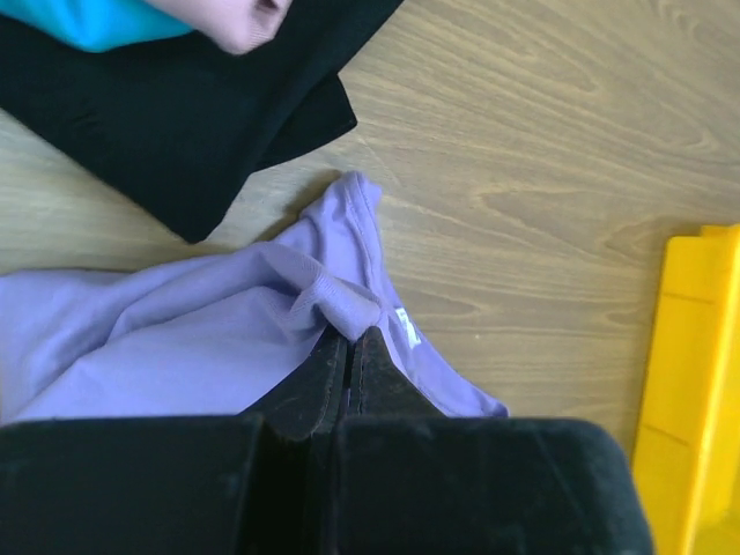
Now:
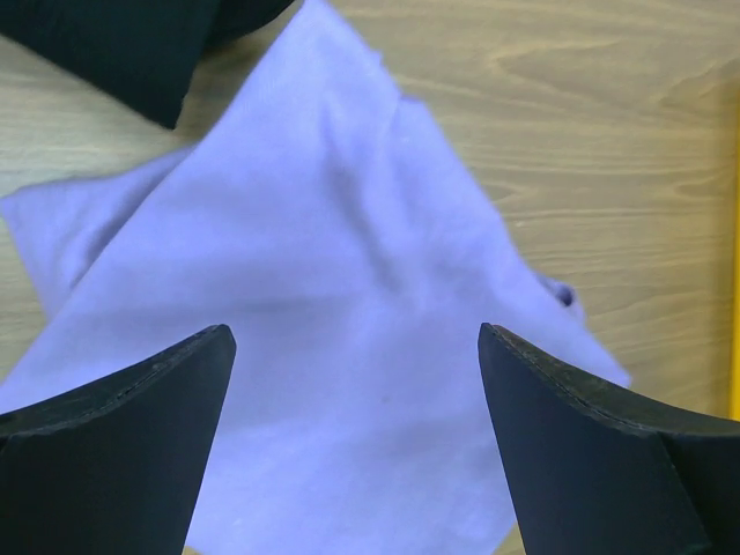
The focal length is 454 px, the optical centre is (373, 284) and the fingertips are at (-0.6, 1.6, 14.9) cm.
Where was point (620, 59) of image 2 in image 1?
[578, 205]
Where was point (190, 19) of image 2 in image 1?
[237, 159]
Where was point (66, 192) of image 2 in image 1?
[56, 290]
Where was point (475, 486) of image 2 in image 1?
out of view
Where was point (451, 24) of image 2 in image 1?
[447, 161]
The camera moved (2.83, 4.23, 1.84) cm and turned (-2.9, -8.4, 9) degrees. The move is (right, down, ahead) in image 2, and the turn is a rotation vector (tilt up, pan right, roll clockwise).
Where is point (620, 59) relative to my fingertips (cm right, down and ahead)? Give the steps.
In image 1: (578, 205)
Lens distortion: small
With the camera's turn undone = (578, 205) rotated by (2.9, 8.4, -9) degrees = (649, 134)
Disparity in y = 134 - 59 = 75 px
Pixels from centre = 134 - 284 = -150 px
Depth = (focal length * move down - pixels from centre * move ahead) / disparity = (454 * 4.23 - (-150) * 1.84) / 75 = (1920.42 - (-276)) / 75 = 2196.42 / 75 = 29.3 cm
Right of the camera ~ 16.2 cm
Down from the camera ~ -14.7 cm
Offset = (right, down, depth) - fingertips = (16.2, -14.7, 29.3) - (-0.6, 1.6, 14.9) = (16.8, -16.3, 14.4) cm
Would the fingertips close on that exact spot? no
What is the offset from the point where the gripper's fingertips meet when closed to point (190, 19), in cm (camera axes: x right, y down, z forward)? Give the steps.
In image 1: (237, 159)
Lens distortion: small
With the camera's turn undone = (237, 159) rotated by (2.9, 8.4, -9) degrees = (286, 156)
Disparity in y = 156 - 19 = 137 px
Pixels from centre = 156 - 284 = -128 px
Depth = (focal length * move down - pixels from centre * move ahead) / disparity = (454 * 4.23 - (-128) * 1.84) / 137 = (1920.42 - (-235.52)) / 137 = 2155.94 / 137 = 15.7 cm
Right of the camera ~ -6.5 cm
Down from the camera ~ -9.3 cm
Offset = (right, down, depth) - fingertips = (-6.5, -9.3, 15.7) - (-0.6, 1.6, 14.9) = (-5.9, -10.9, 0.8) cm
Would the fingertips close on that exact spot? no
